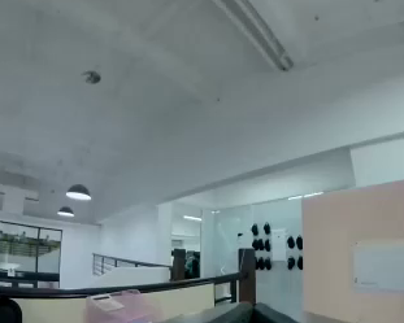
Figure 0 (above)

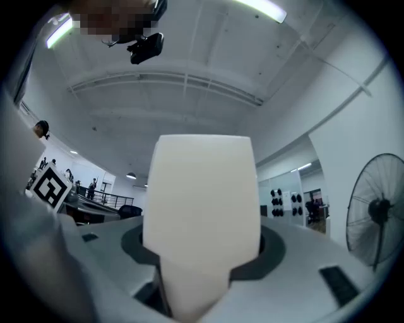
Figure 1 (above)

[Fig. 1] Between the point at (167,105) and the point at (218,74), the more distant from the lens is the point at (167,105).
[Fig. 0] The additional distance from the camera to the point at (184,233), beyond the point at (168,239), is 3.0 ft.
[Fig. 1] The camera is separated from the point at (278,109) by 4.6 ft.
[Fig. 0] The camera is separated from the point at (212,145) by 9.4 ft.
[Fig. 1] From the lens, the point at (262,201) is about 12.0 ft away.
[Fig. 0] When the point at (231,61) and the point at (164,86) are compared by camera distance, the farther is the point at (164,86).
